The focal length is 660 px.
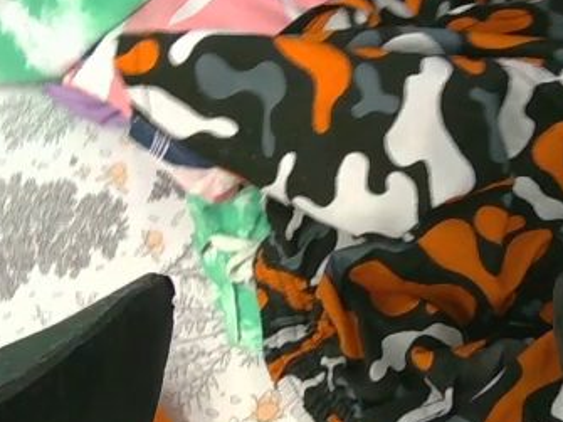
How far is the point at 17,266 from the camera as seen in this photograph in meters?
0.466

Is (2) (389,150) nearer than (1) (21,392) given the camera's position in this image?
No

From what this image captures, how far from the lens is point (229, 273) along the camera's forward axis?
1.153 ft

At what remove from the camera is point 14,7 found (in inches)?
16.19

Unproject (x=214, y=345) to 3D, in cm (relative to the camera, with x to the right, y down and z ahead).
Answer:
(-3.9, 8.0, 40.2)

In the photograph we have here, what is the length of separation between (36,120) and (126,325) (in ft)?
1.354

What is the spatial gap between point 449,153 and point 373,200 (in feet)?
0.105

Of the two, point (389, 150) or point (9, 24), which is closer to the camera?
point (389, 150)

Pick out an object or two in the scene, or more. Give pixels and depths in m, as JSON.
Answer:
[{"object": "black-orange-white cloth", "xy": [533, 170], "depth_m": 0.246}]

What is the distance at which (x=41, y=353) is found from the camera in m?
0.103

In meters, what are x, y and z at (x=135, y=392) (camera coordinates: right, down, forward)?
(-0.027, 0.034, 0.130)

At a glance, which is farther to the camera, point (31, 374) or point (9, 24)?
point (9, 24)

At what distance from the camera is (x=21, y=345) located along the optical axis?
0.354ft

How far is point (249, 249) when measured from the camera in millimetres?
350

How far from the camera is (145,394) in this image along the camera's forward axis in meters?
0.135

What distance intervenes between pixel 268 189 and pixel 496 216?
0.299ft

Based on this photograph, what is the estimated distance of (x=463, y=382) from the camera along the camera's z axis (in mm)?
244

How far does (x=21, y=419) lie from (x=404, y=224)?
0.168 metres
